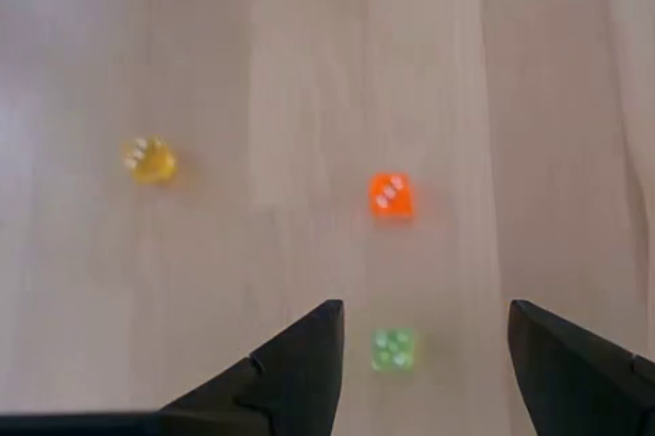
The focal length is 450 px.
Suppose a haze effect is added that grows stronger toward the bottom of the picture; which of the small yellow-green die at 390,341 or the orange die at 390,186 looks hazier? The small yellow-green die.
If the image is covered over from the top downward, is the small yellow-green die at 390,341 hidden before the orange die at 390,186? No.
